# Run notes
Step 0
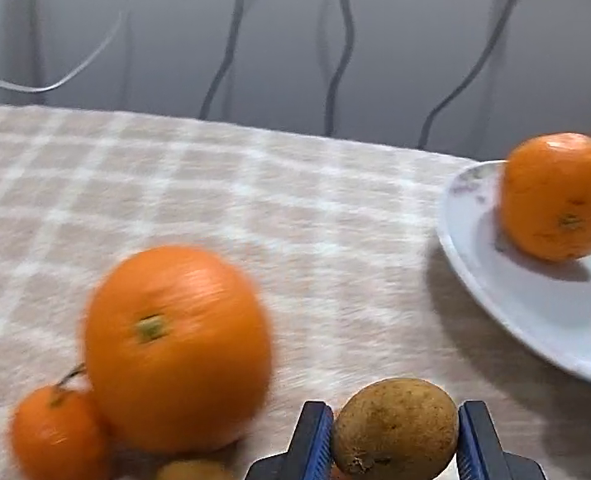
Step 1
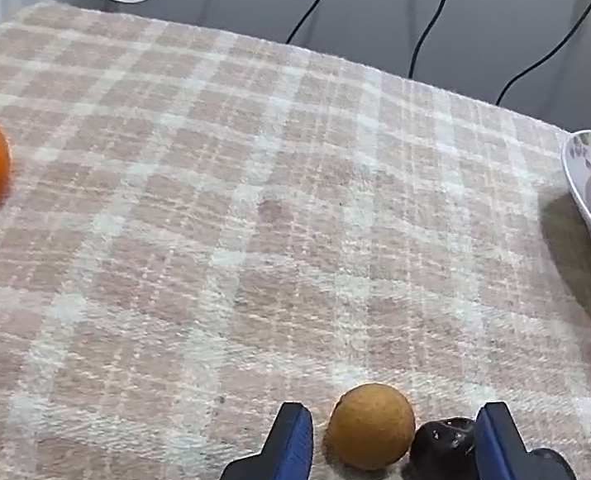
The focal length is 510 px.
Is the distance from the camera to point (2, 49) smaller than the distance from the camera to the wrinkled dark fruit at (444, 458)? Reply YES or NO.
NO
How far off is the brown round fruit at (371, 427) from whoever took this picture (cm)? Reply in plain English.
It's 12.8cm away.
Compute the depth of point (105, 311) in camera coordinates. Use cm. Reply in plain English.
15.9cm, roughly.
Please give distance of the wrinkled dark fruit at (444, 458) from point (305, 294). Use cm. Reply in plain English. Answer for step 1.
It's about 7.9cm.
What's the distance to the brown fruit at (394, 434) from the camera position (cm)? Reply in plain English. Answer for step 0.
Around 10.1cm.
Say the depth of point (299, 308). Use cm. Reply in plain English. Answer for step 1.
I'd estimate 17.8cm.
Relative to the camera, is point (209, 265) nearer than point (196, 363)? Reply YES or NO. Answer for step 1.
NO
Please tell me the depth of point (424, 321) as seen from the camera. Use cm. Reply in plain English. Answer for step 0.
Close to 22.9cm.
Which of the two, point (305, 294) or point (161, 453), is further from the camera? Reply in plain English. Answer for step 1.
Point (305, 294) is deeper.
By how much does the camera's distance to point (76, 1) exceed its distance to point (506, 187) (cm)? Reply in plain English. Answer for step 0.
It's 19.4cm deeper.
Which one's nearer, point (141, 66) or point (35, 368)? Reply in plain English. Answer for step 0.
Point (35, 368), by the look of it.
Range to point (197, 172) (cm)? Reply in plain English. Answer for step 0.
It's about 29.1cm away.
